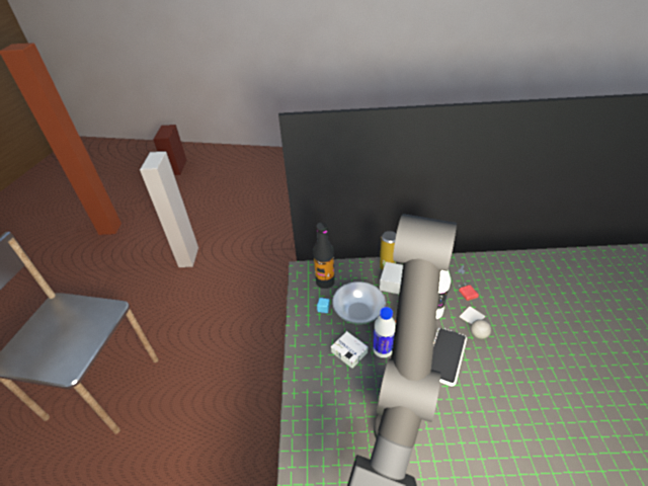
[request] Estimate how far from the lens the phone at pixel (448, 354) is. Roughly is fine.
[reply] The phone at pixel (448, 354) sits about 1.1 m away.
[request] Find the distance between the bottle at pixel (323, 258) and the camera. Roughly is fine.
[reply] Roughly 1.2 m.
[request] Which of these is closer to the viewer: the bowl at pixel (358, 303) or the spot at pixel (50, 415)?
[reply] I'd say the bowl at pixel (358, 303).
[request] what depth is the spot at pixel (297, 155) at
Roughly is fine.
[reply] Somewhere near 1.5 m.
